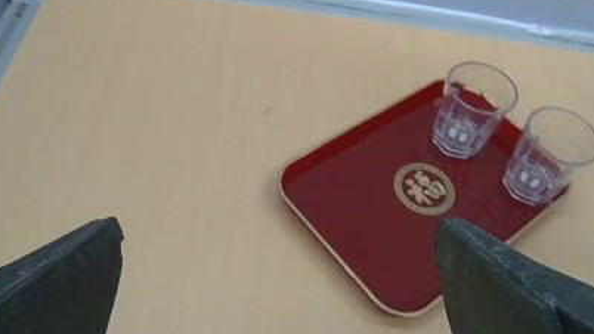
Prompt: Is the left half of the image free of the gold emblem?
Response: yes

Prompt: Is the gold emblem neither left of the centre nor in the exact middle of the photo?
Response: yes

